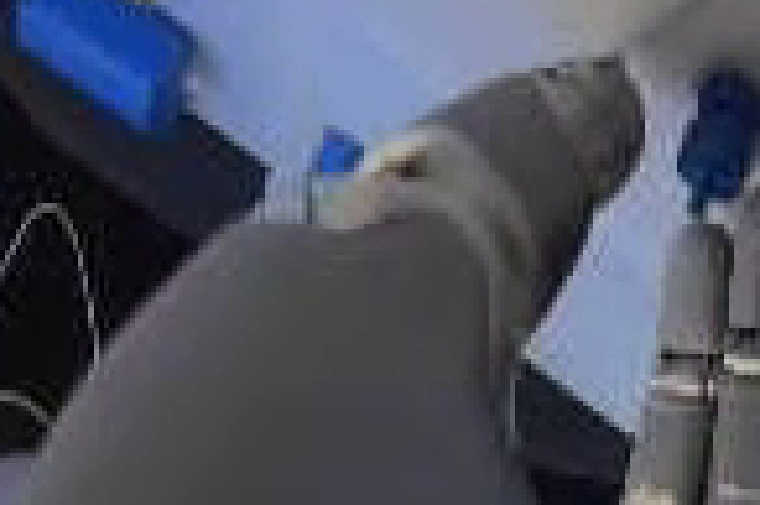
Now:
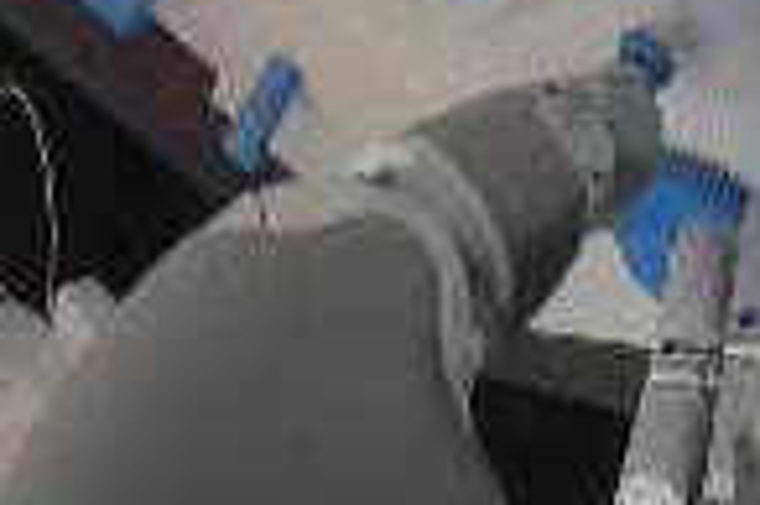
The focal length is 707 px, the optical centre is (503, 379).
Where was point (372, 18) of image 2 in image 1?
[463, 58]
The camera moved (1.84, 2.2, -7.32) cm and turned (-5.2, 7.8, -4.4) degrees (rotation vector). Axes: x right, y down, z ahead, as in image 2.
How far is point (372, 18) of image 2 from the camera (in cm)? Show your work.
Same point in image 1: (463, 58)
Lens distortion: too large to triangulate
Estimated depth ≈ 21.7 cm
